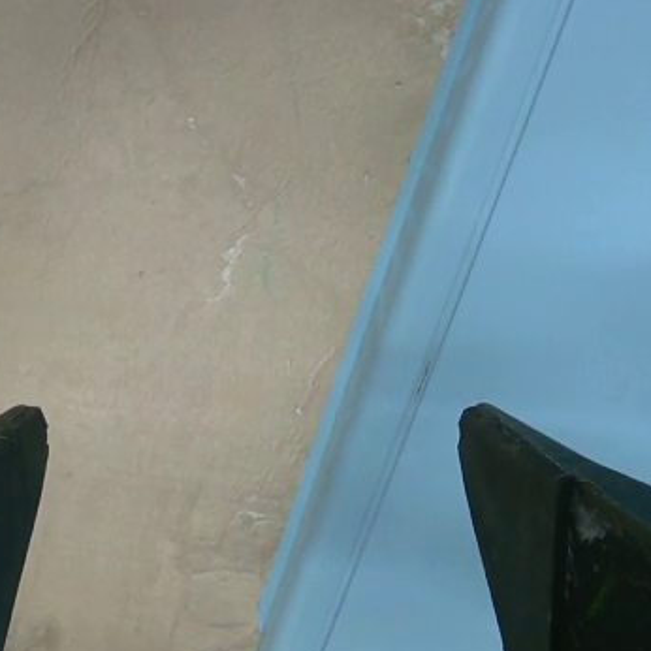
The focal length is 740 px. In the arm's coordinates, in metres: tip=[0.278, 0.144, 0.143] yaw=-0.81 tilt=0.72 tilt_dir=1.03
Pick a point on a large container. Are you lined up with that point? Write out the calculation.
Large container: pixel (614, 256)
Where the gripper would land if it went straight down: (334, 315)
Gap right in the picture: about 0.076 m
Gap up in the picture: about 0.030 m
Picture right, in the arm's axes = (cos(yaw), sin(yaw)) = (cos(-0.81), sin(-0.81)) = (0.689, -0.724)
Picture up, in the arm's axes = (-sin(yaw), cos(yaw)) = (0.724, 0.689)
Move = gap right * picture right + gap up * picture up = 0.076 * (0.689, -0.724) + 0.030 * (0.724, 0.689) = (0.074, -0.034) m
Goal = tip + move = (0.278, 0.144) + (0.074, -0.034) = (0.352, 0.110) m
Distance to move = sqrt(0.074^2 + (-0.034)^2) = 0.081 m
Lined up (within 0.02 m)? 0.081 >= 0.02, so no
